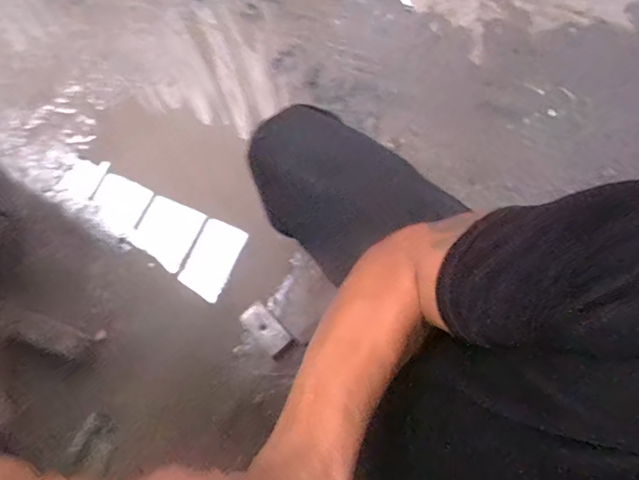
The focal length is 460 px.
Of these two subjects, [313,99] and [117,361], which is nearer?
[117,361]

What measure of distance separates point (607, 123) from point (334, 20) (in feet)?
2.01

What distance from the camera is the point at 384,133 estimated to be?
0.93 m

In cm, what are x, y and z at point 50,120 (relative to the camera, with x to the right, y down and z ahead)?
(-53.1, -23.7, 91.6)

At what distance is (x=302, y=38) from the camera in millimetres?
998

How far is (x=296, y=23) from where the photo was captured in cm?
100.1

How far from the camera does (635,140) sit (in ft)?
3.26

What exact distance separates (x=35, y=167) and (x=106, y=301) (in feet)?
1.02

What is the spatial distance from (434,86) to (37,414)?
918 mm

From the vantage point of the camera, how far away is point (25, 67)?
0.96 m

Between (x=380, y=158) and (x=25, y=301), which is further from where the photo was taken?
(x=25, y=301)

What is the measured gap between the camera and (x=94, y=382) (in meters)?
0.79

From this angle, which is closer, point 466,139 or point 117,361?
point 117,361

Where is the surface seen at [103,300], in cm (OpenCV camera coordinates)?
(-38.5, 10.7, 82.5)

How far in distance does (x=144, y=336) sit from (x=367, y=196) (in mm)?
503

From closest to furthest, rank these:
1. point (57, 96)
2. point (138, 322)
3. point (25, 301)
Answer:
point (25, 301) → point (138, 322) → point (57, 96)

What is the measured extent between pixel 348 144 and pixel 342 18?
0.50 m

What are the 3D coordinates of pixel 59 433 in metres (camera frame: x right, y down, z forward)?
(-0.413, 0.307, 0.735)

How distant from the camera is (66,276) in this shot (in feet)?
2.62

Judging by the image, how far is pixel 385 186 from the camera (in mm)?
616

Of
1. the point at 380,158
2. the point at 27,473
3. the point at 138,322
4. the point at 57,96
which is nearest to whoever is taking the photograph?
the point at 27,473

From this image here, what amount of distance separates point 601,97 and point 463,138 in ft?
1.14

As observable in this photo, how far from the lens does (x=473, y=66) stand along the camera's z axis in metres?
0.98
